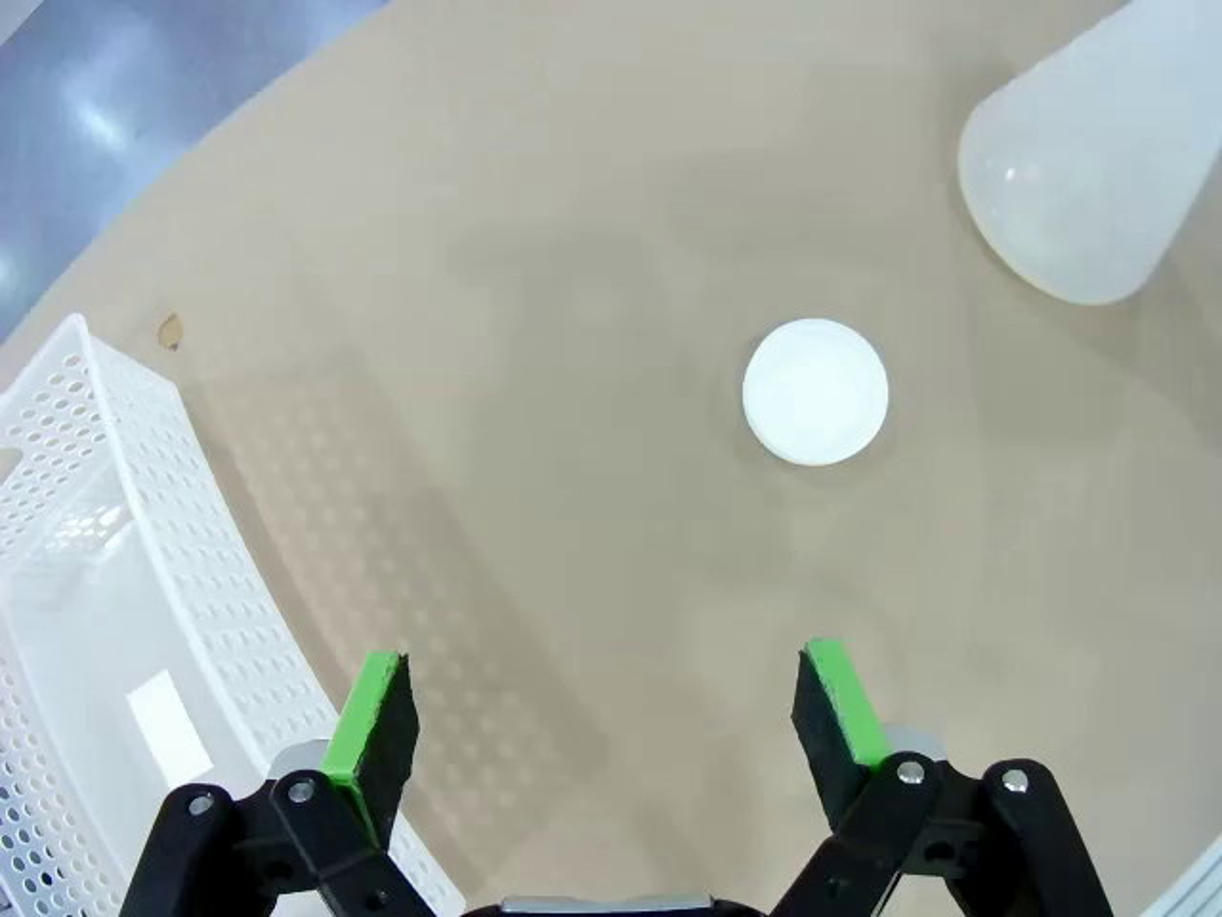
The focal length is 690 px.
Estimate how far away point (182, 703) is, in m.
0.260
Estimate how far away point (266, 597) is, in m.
0.256
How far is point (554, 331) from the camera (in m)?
0.263
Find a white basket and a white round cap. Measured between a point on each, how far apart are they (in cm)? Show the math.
White basket: at (142, 619), depth ≈ 26.8 cm
White round cap: at (816, 377), depth ≈ 23.9 cm
Offset in the image plane ≈ 31.0 cm
Depth offset = 26.8 - 23.9 = 2.9 cm
Distance = √(offset in the image plane² + depth offset²) = √(31.0² + 2.9²) = 31.1 cm
